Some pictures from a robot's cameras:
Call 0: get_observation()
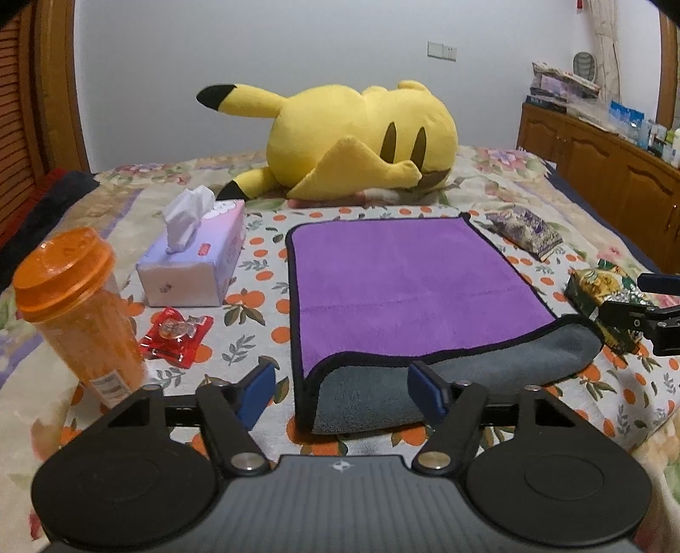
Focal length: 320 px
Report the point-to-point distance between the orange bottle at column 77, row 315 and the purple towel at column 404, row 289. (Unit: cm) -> I'd say 30.4 cm.
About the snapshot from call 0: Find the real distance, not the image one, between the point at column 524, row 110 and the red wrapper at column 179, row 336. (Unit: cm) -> About 211.7 cm.
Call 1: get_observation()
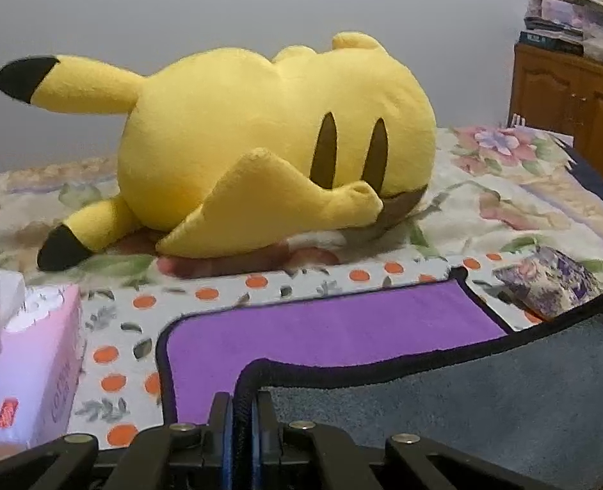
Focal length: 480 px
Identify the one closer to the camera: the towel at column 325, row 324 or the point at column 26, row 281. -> It looks like the towel at column 325, row 324 is nearer.
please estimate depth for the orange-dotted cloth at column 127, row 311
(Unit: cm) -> 39.6 cm, roughly.
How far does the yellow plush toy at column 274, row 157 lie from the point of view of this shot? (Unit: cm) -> About 42.4 cm from the camera.
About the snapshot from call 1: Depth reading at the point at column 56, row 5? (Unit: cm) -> Estimated at 122.0 cm.
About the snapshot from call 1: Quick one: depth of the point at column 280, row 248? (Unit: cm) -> I'd say 53.4 cm.
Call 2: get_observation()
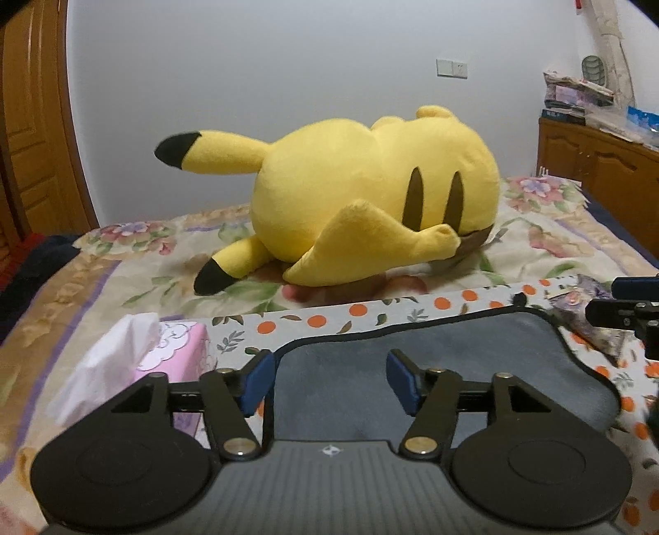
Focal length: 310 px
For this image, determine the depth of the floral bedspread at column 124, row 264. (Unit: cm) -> The floral bedspread at column 124, row 264 sits about 51.1 cm away.
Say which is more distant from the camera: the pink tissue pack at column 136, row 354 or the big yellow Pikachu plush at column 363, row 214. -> The big yellow Pikachu plush sits farther back.
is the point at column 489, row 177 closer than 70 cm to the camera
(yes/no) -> Yes.
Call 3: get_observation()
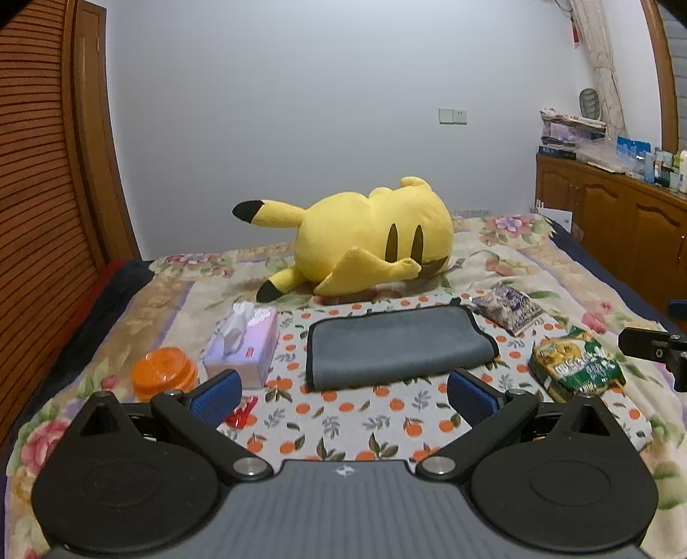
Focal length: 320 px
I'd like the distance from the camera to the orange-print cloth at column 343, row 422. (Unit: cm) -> It's 40.4 cm away.
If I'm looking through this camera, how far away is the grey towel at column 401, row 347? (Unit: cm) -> 51.2 cm from the camera.
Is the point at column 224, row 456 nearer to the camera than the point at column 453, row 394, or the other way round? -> The point at column 224, row 456 is closest.
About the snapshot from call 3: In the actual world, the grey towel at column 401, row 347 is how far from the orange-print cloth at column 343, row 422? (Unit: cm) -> Around 16.6 cm.
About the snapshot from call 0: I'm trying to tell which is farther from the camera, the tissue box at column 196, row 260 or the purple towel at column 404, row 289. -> My answer is the purple towel.
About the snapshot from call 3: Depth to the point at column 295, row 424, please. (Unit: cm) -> 40.7 cm from the camera.
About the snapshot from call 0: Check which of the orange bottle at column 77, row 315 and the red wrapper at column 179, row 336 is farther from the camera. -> The red wrapper is farther.
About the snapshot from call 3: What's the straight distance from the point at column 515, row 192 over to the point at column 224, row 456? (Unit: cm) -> Looks like 214.8 cm.
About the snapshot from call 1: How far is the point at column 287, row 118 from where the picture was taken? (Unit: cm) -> That's 51.2 cm.
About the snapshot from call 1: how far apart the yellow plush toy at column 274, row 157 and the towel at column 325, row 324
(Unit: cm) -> Just about 15.4 cm.
